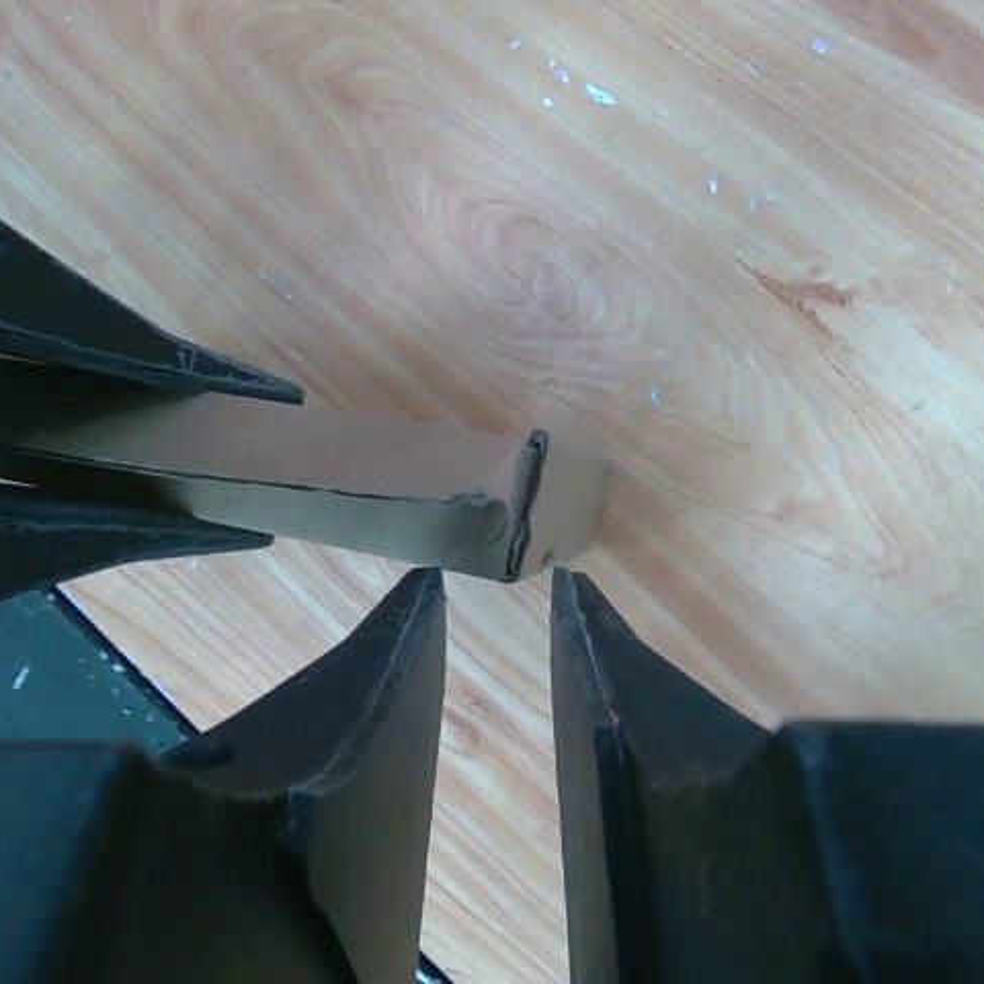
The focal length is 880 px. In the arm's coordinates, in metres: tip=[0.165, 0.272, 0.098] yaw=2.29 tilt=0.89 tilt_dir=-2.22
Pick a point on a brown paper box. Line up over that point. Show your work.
Brown paper box: at (441, 497)
Where the gripper would land: (467, 590)
Offset right in the picture ≈ 0.000 m
Offset up in the picture ≈ 0.017 m
Picture right, in the arm's axes = (cos(yaw), sin(yaw)) = (cos(2.29), sin(2.29)) = (-0.659, 0.752)
Picture up, in the arm's axes = (-sin(yaw), cos(yaw)) = (-0.752, -0.659)
Move = offset right × picture right + offset up × picture up = 0.000 × (-0.659, 0.752) + 0.017 × (-0.752, -0.659) = (-0.013, -0.011) m
New position = tip + move = (0.165, 0.272) + (-0.013, -0.011) = (0.152, 0.261) m
Length of the move = √((-0.013)² + (-0.011)²) = 0.017 m
Lined up already (within 0.02 m)? 0.017 < 0.02, so yes
